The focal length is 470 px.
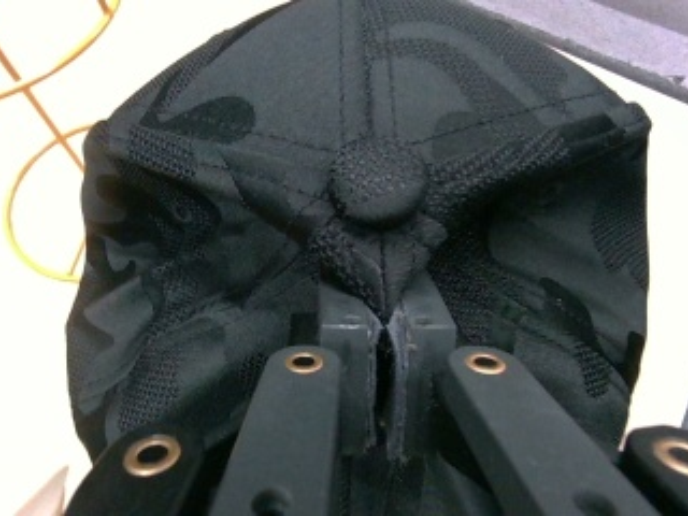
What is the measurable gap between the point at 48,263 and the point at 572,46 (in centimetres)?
143.0

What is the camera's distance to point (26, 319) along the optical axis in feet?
1.12

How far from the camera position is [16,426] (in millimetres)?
308

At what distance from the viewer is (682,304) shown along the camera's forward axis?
14.27 inches

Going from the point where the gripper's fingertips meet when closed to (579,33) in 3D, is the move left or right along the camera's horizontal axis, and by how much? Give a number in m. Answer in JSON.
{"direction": "right", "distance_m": 0.665}

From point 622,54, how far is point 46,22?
1401 millimetres

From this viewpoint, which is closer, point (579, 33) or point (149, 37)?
point (149, 37)

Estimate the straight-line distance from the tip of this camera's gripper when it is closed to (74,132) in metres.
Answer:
0.42

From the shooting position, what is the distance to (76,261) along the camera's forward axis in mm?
359

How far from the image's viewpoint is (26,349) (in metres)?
0.33

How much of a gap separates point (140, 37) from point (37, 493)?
428 millimetres

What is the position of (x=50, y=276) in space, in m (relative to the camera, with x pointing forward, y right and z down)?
(0.353, -0.228, 0.014)

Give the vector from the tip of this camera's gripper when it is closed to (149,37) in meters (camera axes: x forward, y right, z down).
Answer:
(0.369, -0.210, -0.238)

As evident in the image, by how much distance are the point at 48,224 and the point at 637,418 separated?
18.41 inches

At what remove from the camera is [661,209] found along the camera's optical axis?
15.72 inches

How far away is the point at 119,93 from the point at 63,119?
5.7 cm

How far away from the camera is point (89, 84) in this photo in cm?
45.1

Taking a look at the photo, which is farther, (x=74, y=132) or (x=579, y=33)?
(x=579, y=33)

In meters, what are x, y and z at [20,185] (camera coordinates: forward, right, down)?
(0.392, -0.280, -0.062)

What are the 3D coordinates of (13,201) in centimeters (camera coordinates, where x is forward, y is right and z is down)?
(38.5, -28.0, -4.9)

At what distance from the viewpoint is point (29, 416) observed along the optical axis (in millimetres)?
311

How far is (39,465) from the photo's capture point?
0.980 ft

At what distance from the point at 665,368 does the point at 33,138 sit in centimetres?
55.5
